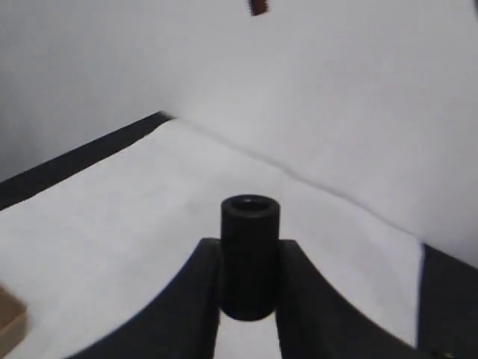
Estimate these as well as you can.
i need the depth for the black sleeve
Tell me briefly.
9.9 cm from the camera.
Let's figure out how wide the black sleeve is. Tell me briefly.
About 1.7 cm across.
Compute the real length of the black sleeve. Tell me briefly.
About 3.5 cm.
